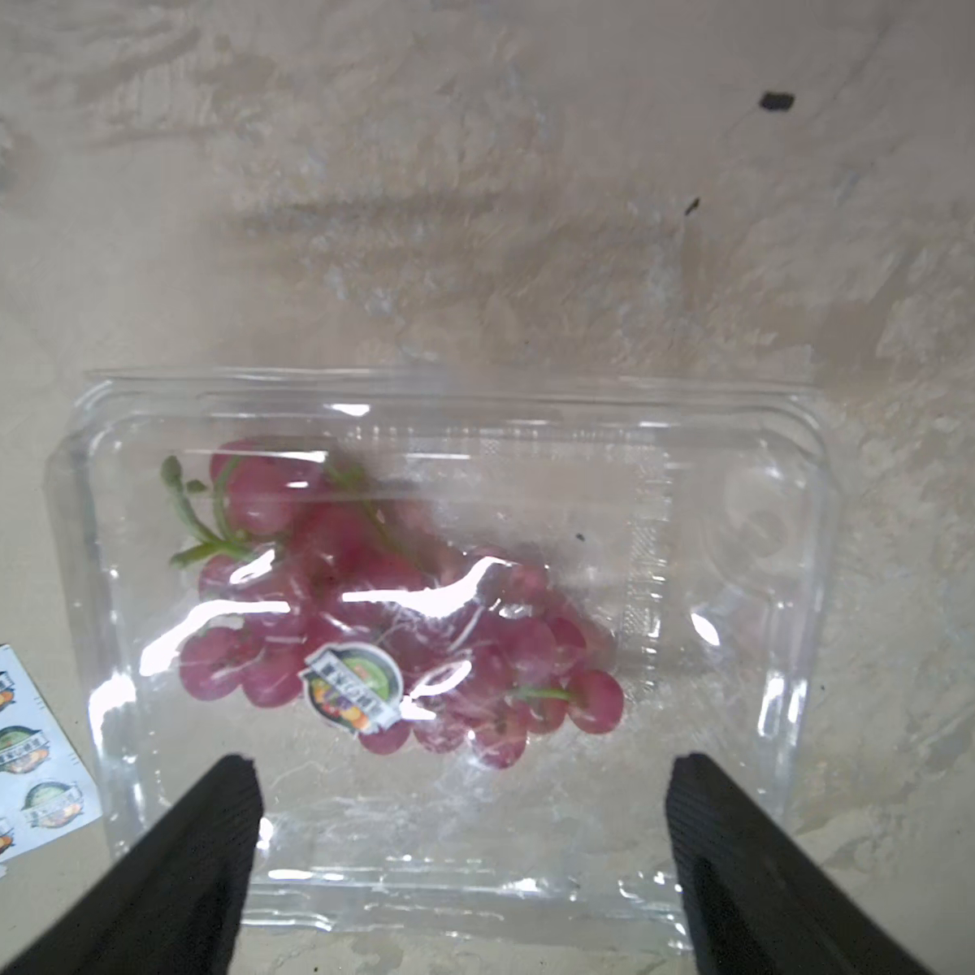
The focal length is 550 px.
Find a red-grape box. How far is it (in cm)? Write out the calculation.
Location: (747, 591)
Opposite edges: (72, 643), (811, 676)
Size in the image = √((811 − 72)² + (676 − 643)²) = 740 px
Physical size ≈ 27.1 cm
Depth = focal length × physical size ÷ size in the image = 550 × 27.1 ÷ 740 = 20.1 cm
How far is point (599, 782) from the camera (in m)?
0.210
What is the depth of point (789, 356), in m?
0.169
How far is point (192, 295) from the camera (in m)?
0.174
